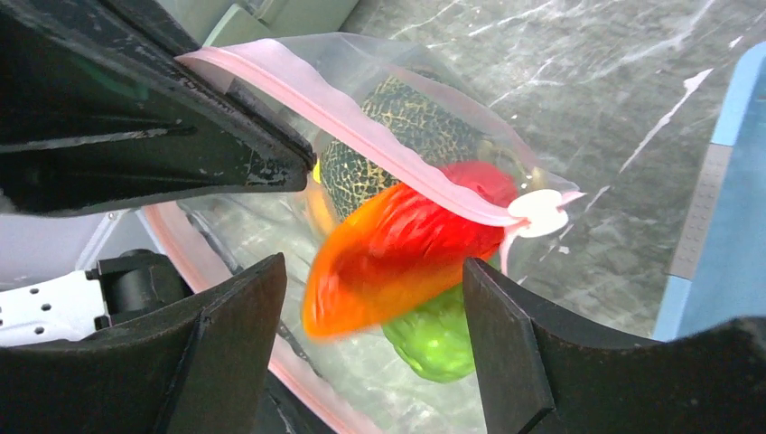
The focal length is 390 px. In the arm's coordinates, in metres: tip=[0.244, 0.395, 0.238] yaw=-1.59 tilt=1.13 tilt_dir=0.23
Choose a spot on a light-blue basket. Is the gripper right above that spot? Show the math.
Light-blue basket: pixel (716, 282)
Where the gripper would land: (382, 265)
Error right in the image ≈ 0.152 m
Error up in the image ≈ -0.002 m
Image right, in the arm's axes = (cos(yaw), sin(yaw)) = (cos(-1.59), sin(-1.59)) = (-0.019, -1.000)
Image up, in the arm's axes = (-sin(yaw), cos(yaw)) = (1.000, -0.019)
Move = error right * image right + error up * image up = 0.152 * (-0.019, -1.000) + (-0.002) * (1.000, -0.019) = (-0.005, -0.152) m
Goal = tip + move = (0.244, 0.395) + (-0.005, -0.152) = (0.239, 0.243) m
Length of the move = sqrt((-0.005)^2 + (-0.152)^2) = 0.152 m
Lined up (within 0.02 m)? 0.152 >= 0.02, so no
